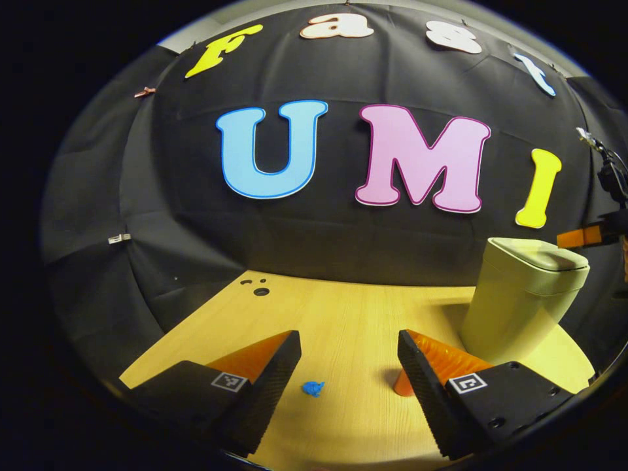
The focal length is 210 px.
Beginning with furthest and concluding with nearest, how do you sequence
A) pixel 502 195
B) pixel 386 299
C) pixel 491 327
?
pixel 386 299 > pixel 502 195 > pixel 491 327

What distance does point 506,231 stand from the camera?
0.420 m

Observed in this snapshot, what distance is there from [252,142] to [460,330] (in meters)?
0.816

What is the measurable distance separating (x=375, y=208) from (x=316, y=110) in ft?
1.138

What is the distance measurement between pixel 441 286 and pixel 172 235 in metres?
1.002

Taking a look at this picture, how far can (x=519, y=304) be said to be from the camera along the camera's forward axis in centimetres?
19.1

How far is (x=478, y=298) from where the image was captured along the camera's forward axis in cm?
34.0

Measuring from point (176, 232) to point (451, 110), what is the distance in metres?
0.999

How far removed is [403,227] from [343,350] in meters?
0.397

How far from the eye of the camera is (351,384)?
30.2cm

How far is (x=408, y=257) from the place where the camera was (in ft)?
1.904

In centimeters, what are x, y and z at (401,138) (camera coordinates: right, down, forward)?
(21.1, -28.6, 44.7)

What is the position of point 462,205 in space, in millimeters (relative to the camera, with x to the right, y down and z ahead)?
(394, -99, 456)

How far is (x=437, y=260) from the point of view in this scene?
1.822 feet

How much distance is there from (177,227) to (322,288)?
1.977ft

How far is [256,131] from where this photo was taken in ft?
1.702

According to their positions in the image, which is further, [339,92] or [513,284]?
[339,92]

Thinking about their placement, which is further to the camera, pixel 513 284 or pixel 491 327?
pixel 491 327

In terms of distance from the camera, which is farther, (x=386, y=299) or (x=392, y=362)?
(x=386, y=299)

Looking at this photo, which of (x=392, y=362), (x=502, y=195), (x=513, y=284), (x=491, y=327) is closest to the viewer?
(x=513, y=284)

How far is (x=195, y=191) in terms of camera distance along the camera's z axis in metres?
0.630

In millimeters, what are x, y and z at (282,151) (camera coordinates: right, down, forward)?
(-93, -258, 527)

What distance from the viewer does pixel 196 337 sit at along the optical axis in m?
0.414
